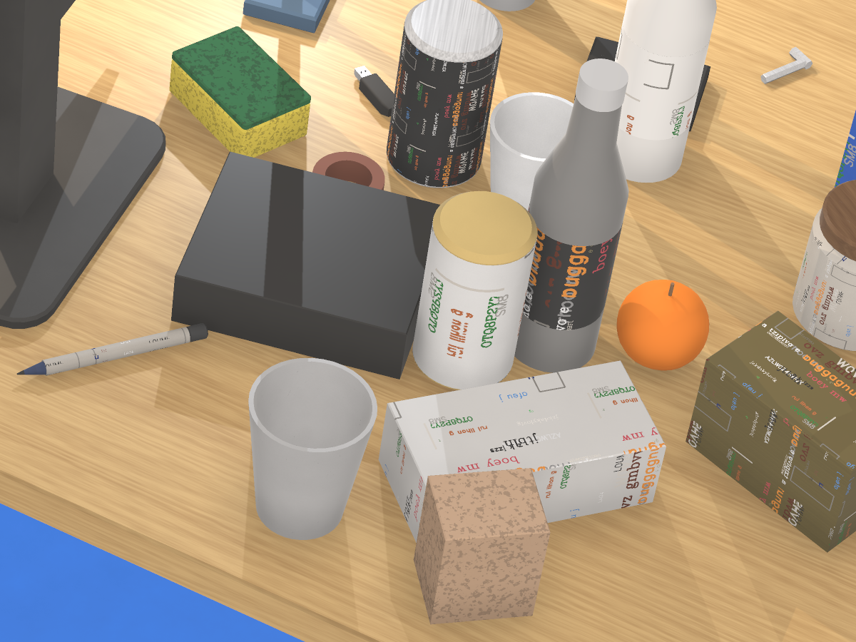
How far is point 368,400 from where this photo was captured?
1980 mm

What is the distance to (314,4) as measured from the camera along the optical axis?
2351mm

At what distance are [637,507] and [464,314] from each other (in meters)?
0.163

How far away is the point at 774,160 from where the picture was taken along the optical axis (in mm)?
2312

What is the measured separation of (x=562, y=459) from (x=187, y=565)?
9.36 inches

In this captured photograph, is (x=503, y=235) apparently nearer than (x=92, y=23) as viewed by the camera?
Yes

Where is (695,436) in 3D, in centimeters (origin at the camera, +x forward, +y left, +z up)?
(209.9, -17.0, -7.4)

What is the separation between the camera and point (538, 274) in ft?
6.844

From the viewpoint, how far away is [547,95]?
2.216 meters

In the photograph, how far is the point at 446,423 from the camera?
2.022m

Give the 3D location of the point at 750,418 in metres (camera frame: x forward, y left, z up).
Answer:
(2.049, -0.201, -0.061)

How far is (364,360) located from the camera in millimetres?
2114

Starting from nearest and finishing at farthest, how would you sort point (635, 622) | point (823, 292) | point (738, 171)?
point (635, 622)
point (823, 292)
point (738, 171)

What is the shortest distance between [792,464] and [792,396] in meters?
0.042

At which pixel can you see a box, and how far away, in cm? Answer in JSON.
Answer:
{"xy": [307, 265], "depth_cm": 212.2}

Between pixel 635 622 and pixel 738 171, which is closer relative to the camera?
pixel 635 622

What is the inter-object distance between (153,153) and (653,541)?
0.451m

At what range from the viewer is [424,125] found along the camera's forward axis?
7.248ft
